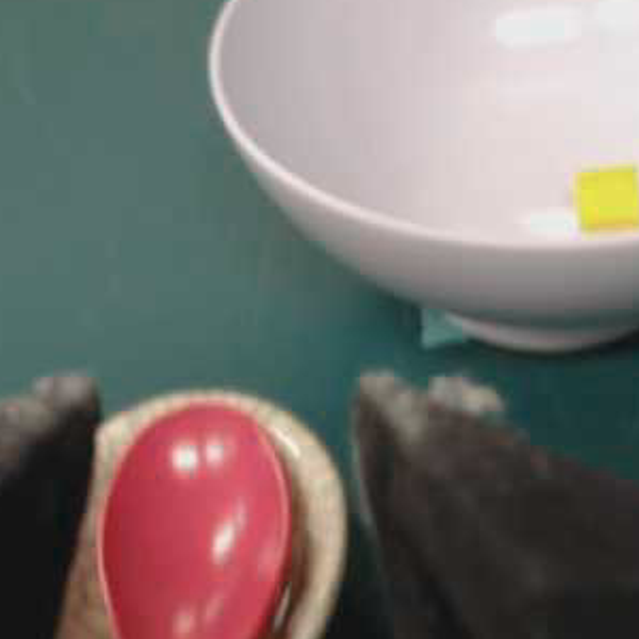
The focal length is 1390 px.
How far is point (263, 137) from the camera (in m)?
0.325
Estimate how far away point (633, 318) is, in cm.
29.4
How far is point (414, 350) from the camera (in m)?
0.341
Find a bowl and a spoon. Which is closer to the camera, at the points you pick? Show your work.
Bowl: at (486, 33), depth ≈ 38.2 cm
Spoon: at (194, 539), depth ≈ 27.0 cm
Compare the depths: 27.0 < 38.2
Answer: spoon
